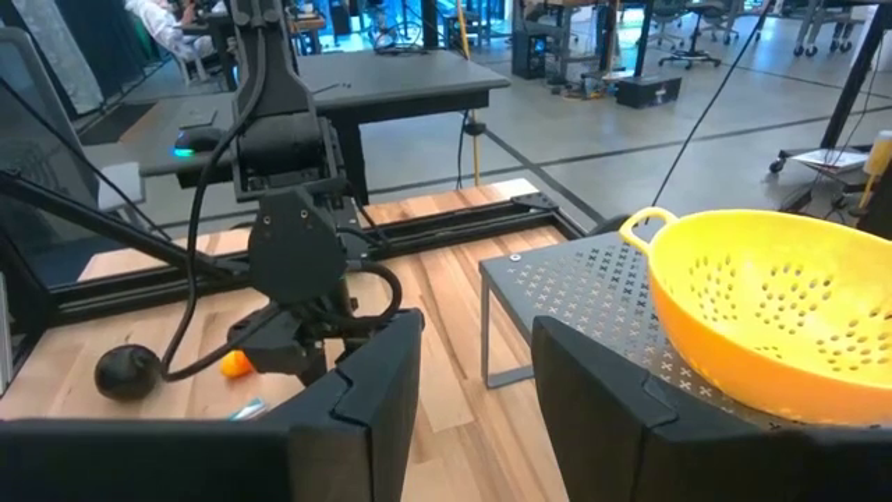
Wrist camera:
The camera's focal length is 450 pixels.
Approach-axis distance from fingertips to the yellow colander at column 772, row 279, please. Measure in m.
Around 0.181 m
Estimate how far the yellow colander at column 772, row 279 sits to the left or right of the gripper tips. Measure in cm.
21.1 cm to the right
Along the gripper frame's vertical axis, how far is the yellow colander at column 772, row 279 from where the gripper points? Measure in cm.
6.6 cm down
